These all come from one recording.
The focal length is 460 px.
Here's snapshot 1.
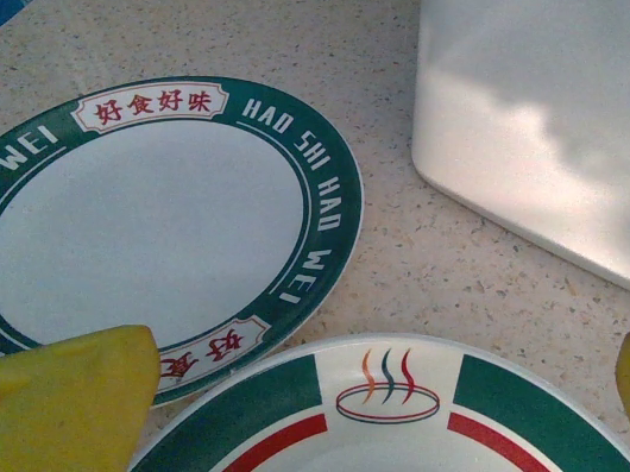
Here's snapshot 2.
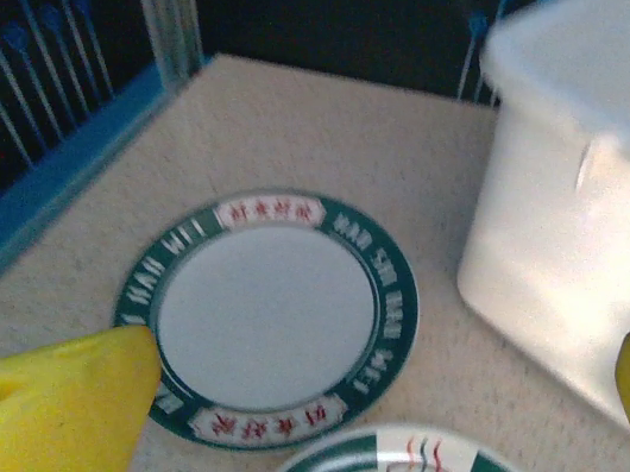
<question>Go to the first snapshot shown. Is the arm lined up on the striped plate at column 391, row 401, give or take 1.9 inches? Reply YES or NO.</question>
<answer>NO</answer>
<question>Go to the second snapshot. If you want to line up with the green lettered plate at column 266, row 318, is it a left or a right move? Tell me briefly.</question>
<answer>That's left.</answer>
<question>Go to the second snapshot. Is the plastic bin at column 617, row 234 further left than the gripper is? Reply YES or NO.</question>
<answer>NO</answer>
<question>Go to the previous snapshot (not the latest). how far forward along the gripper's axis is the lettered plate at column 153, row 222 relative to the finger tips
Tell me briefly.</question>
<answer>That'd be 4.2 inches.</answer>
